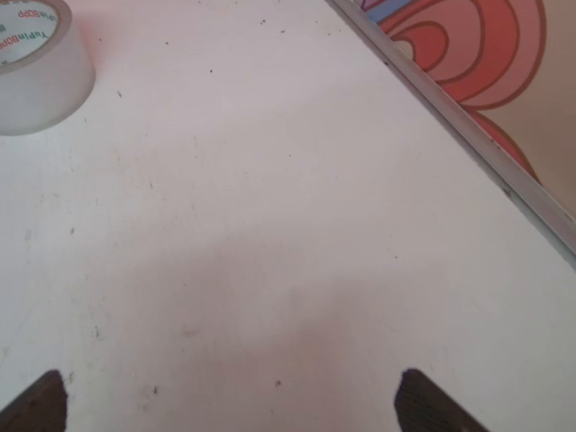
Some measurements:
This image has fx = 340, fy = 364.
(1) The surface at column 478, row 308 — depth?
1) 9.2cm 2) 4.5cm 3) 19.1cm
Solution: 3
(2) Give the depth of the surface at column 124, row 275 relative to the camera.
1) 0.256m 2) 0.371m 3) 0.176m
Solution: 3
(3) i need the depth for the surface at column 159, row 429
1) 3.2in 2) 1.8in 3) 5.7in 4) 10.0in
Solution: 3
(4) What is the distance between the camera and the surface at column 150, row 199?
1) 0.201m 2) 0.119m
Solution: 1
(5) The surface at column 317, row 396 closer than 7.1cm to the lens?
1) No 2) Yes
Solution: 1
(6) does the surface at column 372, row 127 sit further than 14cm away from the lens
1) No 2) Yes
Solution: 2
